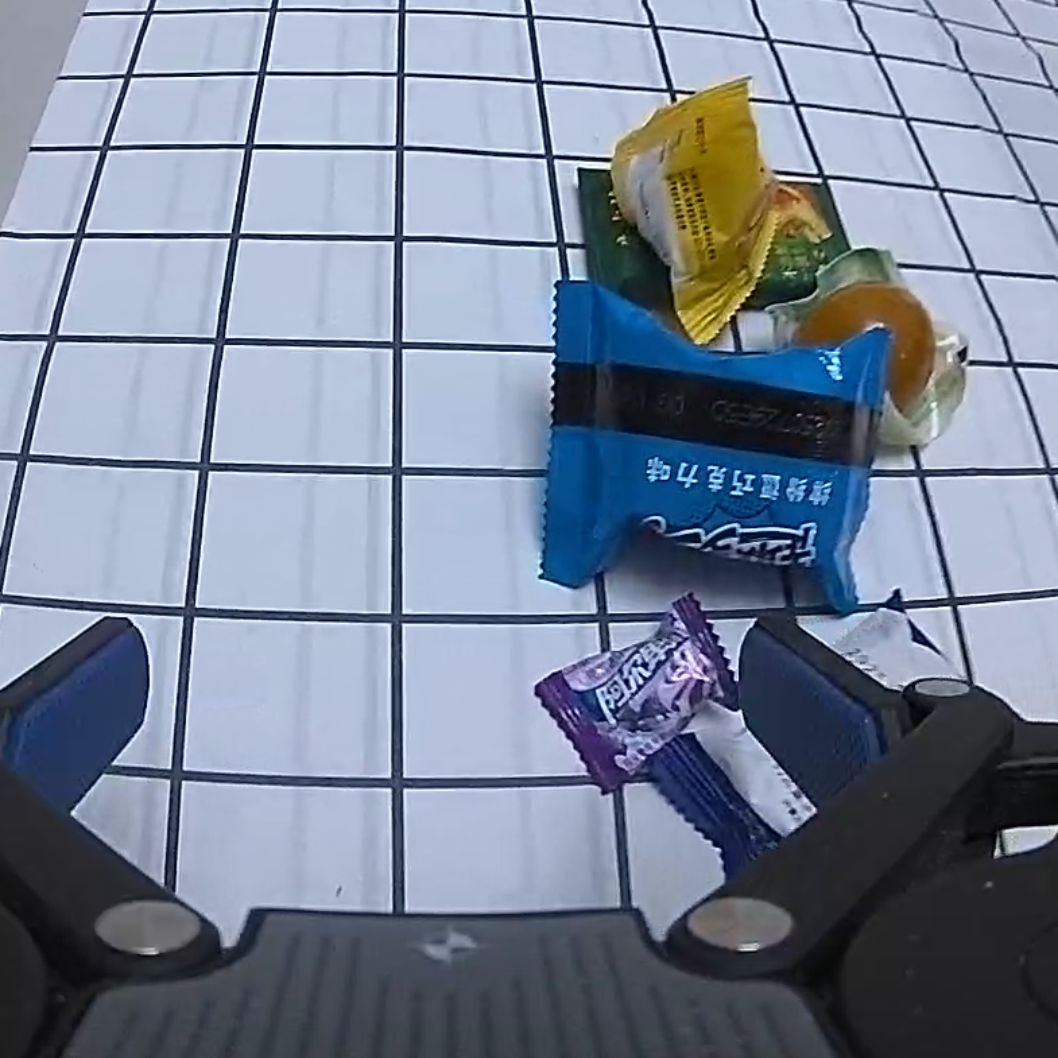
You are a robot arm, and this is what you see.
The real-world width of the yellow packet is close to 0.036 metres.
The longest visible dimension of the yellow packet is 0.059 metres.
